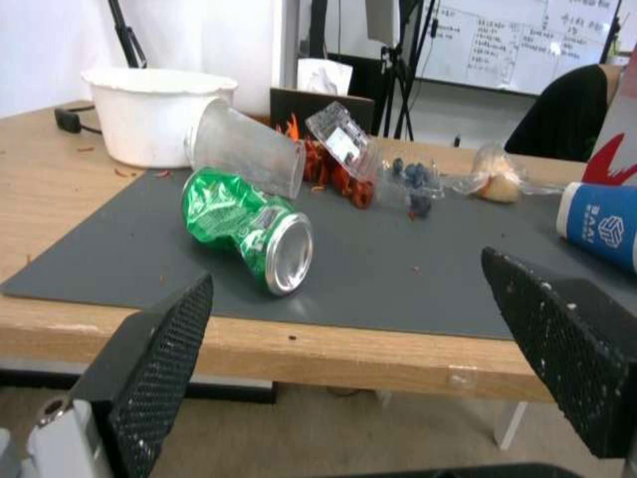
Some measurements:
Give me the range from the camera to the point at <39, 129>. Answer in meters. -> Somewhere near 0.568 m.
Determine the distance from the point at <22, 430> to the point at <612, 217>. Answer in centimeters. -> 153.4 cm
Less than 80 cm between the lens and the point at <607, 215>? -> yes
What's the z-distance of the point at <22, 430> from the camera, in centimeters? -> It's about 103.6 cm away.
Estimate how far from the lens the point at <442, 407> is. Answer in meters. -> Around 1.236 m.
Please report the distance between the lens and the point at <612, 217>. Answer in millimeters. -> Around 370 mm.
